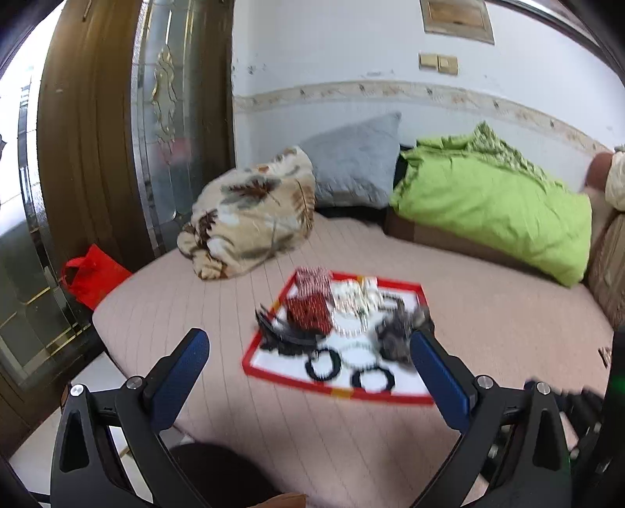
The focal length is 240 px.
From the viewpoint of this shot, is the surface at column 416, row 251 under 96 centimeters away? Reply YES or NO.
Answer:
YES
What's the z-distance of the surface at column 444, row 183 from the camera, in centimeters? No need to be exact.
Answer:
The depth is 59 centimeters.
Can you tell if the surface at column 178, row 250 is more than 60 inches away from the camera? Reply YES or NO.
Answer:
NO
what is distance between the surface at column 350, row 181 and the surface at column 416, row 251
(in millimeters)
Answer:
About 297 millimeters apart.
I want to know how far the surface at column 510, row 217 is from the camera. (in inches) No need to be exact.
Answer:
Maybe 20 inches.
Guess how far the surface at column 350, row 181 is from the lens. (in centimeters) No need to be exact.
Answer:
Maybe 72 centimeters.
